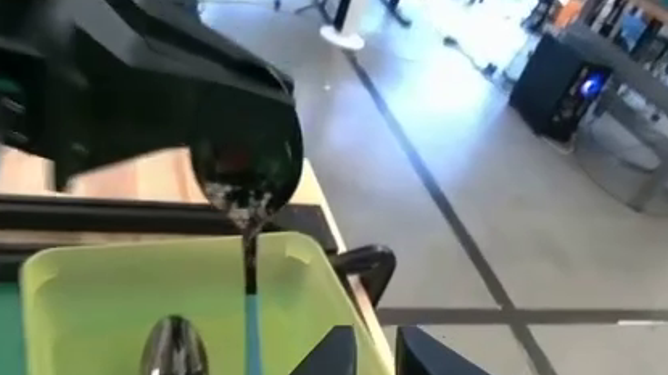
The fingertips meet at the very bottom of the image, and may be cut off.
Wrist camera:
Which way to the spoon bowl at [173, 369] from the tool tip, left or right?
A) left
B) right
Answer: A
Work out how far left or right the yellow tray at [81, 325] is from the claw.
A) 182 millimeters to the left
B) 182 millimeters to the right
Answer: A
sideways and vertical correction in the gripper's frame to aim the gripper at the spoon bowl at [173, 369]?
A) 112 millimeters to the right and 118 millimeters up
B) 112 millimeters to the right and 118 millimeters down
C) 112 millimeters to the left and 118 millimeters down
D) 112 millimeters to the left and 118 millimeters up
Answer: C
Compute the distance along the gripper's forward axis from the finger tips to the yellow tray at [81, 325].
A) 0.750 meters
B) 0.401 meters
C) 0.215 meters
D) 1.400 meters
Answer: C
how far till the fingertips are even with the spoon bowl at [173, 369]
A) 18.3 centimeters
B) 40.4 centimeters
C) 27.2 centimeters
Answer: A
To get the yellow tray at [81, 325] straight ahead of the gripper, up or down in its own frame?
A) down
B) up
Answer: A
